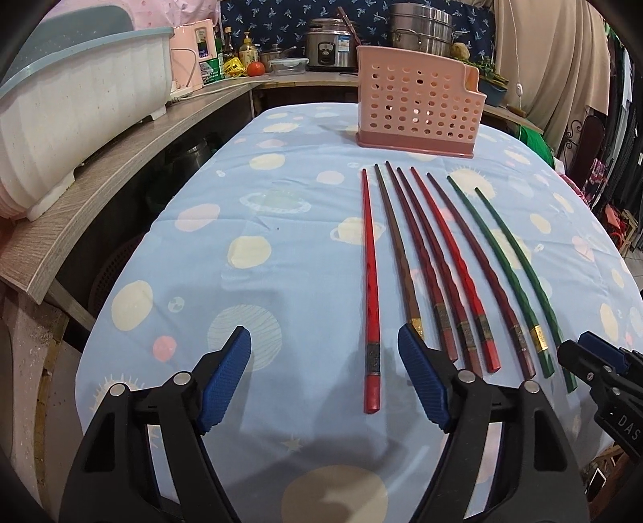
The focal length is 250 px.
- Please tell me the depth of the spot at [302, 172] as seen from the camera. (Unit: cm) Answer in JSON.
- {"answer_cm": 26.8}
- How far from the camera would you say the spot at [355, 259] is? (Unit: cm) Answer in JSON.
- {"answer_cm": 18.1}
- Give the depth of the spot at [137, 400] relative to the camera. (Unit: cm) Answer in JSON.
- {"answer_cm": 5.9}
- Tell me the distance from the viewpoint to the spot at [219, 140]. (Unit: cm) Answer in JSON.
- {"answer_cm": 61.8}
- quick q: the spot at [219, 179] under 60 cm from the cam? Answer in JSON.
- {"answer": true}
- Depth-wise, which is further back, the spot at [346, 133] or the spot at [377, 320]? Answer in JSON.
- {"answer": "spot at [346, 133]"}
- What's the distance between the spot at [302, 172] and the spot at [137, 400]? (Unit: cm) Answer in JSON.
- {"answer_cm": 26.1}
